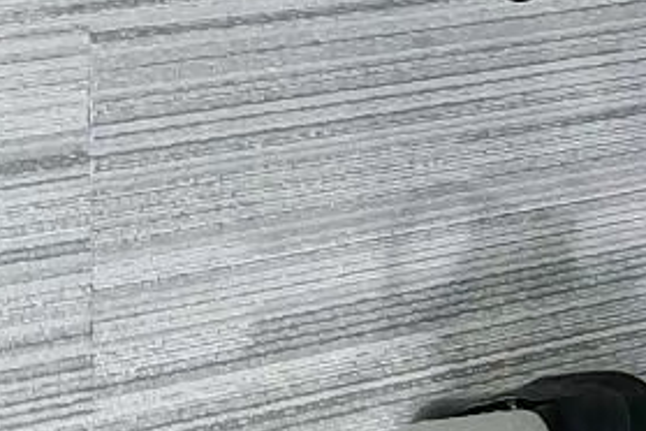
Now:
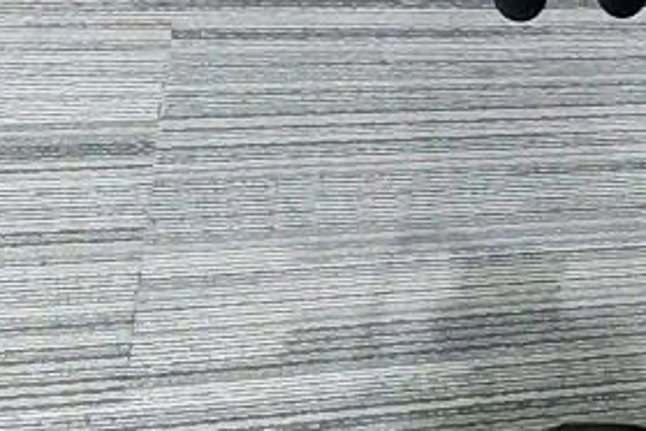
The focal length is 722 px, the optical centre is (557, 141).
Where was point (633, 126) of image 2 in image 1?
[579, 80]
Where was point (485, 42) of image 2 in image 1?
[419, 11]
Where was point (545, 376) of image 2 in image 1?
[515, 335]
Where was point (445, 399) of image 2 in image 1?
[418, 370]
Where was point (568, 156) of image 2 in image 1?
[516, 117]
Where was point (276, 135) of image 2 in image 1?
[214, 130]
